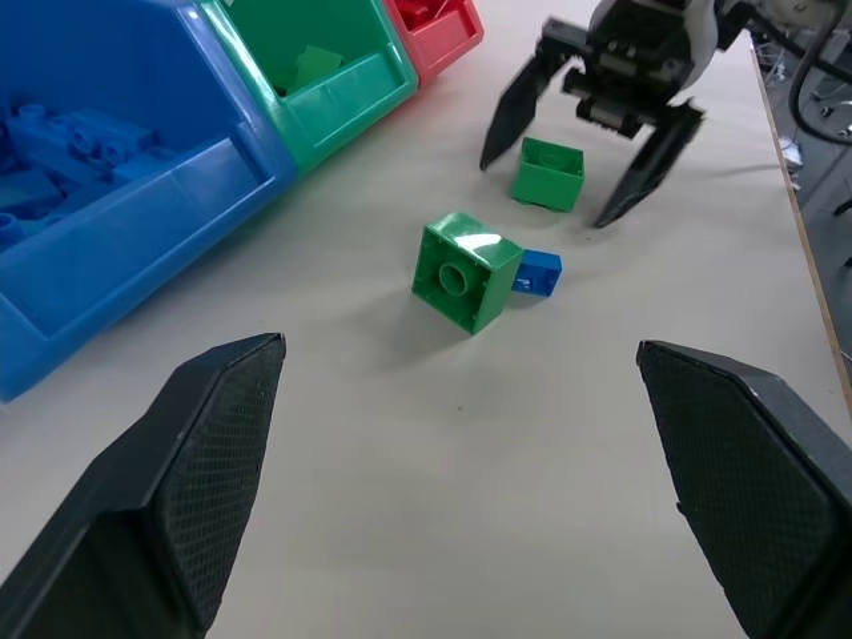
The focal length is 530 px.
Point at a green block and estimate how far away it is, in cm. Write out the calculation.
Pixel: (469, 265)
Endpoints: (420, 244), (508, 298)
Apparent size = sqrt((508 - 420)^2 + (298 - 244)^2) = 103 px
Physical size: about 3.9 cm
Depth = focal length * physical size / apparent size = 530 * 3.9 / 103 = 20.1 cm
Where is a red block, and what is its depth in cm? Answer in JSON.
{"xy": [439, 29], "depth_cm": 31.1}
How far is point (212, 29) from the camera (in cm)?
18.2
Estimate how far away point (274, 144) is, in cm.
19.3
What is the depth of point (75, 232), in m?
0.14
